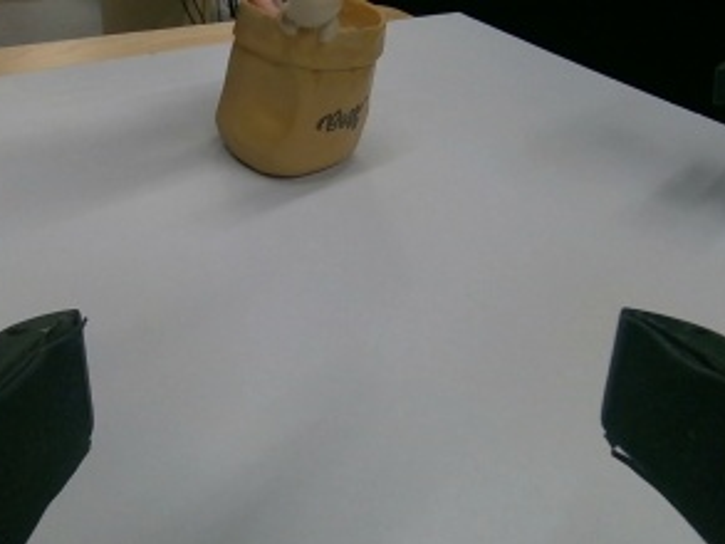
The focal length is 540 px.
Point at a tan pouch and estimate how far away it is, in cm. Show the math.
Position in the image: (298, 80)
Edges: (229, 69), (367, 98)
Apparent span = sqrt((367 - 229)^2 + (98 - 69)^2) = 141 px
Real span: about 7.2 cm
Distance from the camera = focal length * real span / apparent span = 540 * 7.2 / 141 = 27.6 cm
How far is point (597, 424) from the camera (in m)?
0.198
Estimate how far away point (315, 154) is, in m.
0.282
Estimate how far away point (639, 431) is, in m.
0.081
